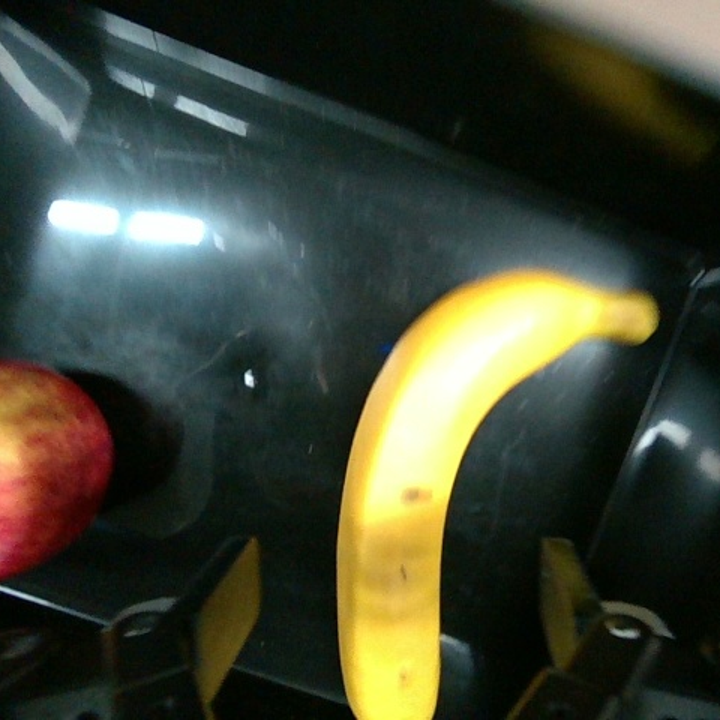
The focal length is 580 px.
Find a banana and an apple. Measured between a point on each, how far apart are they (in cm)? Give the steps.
Banana: at (501, 326), depth ~ 18.3 cm
Apple: at (32, 449), depth ~ 16.3 cm
Difference across the image ~ 14.0 cm
Depth difference = 18.3 - 16.3 = 2.0 cm
Straight-line distance = sqrt(difference across the image**2 + depth difference**2) = sqrt(14.0**2 + 2.0**2) = 14.1 cm
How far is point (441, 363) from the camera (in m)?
0.18
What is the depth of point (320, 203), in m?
0.21
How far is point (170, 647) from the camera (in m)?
0.11
